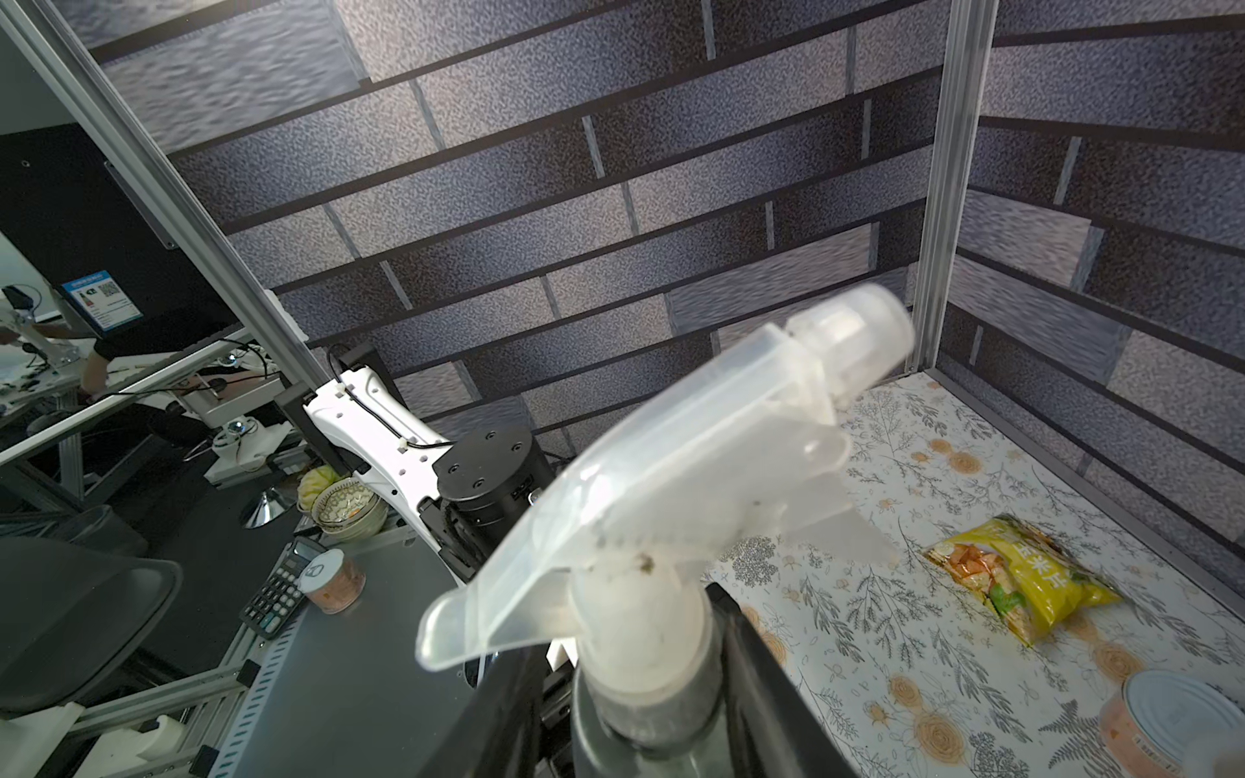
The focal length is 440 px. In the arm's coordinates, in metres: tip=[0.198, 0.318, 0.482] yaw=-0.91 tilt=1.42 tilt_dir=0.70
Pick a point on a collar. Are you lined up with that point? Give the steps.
Collar: pixel (639, 633)
Where the gripper would land if lowered straight down: (631, 641)
Gap right in the image ≈ 0.005 m
Gap up in the image ≈ -0.009 m
Image right, in the arm's axes = (cos(yaw), sin(yaw)) = (cos(-0.91), sin(-0.91)) = (0.614, -0.790)
Image up, in the arm's axes = (-sin(yaw), cos(yaw)) = (0.790, 0.614)
Move = gap right * image right + gap up * image up = 0.005 * (0.614, -0.790) + (-0.009) * (0.790, 0.614) = (-0.004, -0.009) m
New position = tip + move = (0.198, 0.318) + (-0.004, -0.009) = (0.194, 0.309) m
Length of the move = sqrt((-0.004)^2 + (-0.009)^2) = 0.010 m
Lined up (within 0.02 m)? 0.010 < 0.02, so yes
